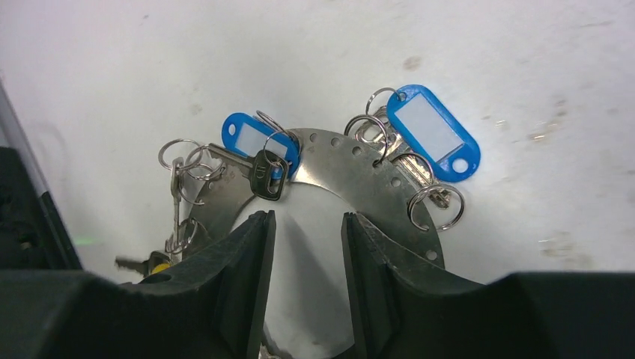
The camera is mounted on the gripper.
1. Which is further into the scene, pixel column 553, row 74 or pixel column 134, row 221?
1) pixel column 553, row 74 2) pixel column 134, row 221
2
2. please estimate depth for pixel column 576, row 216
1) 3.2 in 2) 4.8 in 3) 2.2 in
2
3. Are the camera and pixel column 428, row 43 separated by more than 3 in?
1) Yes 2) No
1
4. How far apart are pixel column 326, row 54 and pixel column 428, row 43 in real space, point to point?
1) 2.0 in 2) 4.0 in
1
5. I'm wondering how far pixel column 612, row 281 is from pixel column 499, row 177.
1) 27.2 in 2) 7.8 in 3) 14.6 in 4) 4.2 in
4
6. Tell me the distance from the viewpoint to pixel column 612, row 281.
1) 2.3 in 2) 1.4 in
2
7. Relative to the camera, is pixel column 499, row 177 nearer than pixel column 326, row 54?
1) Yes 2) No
1
